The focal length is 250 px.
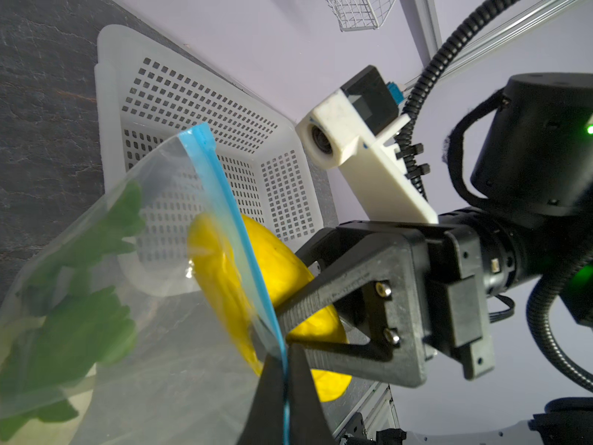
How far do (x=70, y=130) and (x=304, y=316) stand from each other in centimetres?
33.6

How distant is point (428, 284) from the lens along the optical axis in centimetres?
12.0

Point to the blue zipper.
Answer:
[225, 200]

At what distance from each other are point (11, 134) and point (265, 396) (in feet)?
1.116

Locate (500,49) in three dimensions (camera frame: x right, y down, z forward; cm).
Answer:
(52.0, -41.7, 67.4)

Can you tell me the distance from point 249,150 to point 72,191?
11.87 inches

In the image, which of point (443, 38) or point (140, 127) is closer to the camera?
point (140, 127)

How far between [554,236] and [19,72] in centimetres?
48.2

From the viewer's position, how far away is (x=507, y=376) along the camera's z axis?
63.2 centimetres

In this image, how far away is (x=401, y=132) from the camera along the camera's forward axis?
0.472 feet

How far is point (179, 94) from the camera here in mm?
329

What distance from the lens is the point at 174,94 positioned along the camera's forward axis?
1.067ft

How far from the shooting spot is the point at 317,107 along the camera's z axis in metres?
0.127

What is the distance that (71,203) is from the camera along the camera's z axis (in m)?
0.252

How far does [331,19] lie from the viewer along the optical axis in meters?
0.530

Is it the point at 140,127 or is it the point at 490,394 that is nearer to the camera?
the point at 140,127

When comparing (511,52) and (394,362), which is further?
(511,52)

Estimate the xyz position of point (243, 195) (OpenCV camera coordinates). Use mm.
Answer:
(-102, -49, 469)
